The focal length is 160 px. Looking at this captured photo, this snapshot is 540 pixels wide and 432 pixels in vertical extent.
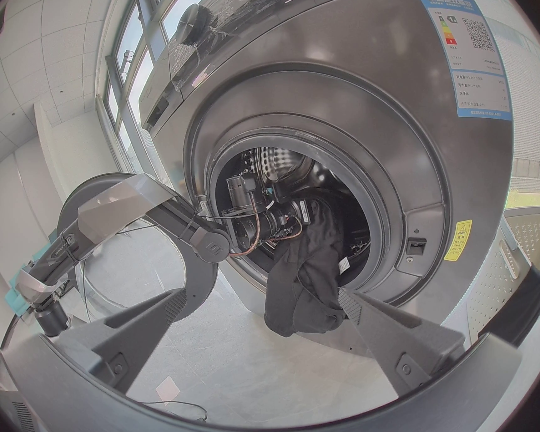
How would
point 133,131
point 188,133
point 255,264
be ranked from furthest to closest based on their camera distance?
point 133,131, point 255,264, point 188,133

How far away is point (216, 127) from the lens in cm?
20.8

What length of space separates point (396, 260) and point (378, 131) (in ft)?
0.51

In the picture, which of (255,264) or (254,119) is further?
(255,264)

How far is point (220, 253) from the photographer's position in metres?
0.25

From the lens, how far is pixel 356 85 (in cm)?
10.2

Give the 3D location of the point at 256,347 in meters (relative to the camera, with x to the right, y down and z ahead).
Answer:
(-0.042, 0.477, 0.495)

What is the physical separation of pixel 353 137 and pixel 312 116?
1.78 inches

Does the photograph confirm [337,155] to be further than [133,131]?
No

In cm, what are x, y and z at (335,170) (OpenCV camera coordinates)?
(6.7, -4.6, 15.7)

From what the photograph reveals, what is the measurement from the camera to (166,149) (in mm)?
299

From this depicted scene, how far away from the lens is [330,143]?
0.485 feet

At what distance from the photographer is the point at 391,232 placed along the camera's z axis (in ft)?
0.53

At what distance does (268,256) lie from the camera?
0.41 meters

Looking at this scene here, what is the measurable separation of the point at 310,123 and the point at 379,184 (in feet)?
0.30

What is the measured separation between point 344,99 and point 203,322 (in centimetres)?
86.7

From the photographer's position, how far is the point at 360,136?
0.13 metres

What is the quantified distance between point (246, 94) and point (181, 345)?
88.1cm

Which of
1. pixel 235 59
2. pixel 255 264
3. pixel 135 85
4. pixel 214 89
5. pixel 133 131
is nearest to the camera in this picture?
pixel 235 59

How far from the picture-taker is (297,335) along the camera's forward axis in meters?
0.50

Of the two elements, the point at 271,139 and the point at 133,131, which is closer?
the point at 271,139

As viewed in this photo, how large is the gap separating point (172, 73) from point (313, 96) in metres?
0.22

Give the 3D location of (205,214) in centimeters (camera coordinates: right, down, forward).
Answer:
(-14.9, -0.2, 36.3)
